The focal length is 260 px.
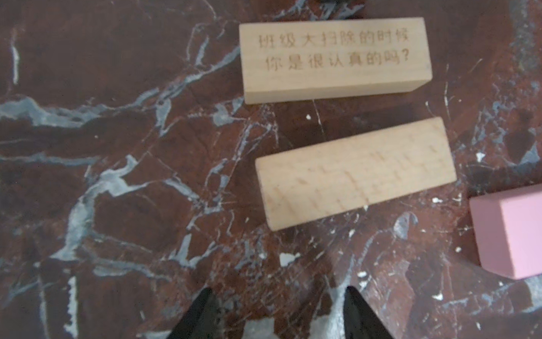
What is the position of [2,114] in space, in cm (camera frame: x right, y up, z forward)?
(-9.9, 1.9, 9.6)

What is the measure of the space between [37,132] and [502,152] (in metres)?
0.197

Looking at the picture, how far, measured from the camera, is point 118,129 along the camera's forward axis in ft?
0.329

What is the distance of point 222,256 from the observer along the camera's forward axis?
10.2 cm

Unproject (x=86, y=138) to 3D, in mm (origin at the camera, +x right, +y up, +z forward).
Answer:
(-70, 11, 99)

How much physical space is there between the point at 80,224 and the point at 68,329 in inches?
1.35

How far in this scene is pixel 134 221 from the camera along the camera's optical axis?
3.92 inches

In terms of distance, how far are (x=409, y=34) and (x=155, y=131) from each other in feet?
0.351

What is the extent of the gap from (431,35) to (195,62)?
0.109 metres

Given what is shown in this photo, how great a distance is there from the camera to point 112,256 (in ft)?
0.322

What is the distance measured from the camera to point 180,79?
0.103 meters

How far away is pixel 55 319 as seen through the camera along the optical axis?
0.096 m

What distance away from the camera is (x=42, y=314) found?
0.095 meters

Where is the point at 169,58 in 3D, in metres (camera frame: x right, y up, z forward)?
(-0.041, 0.042, 0.103)

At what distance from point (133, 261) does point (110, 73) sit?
0.068 metres

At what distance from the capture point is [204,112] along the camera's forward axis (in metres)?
0.104

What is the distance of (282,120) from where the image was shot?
0.350ft

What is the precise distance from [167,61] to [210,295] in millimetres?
85
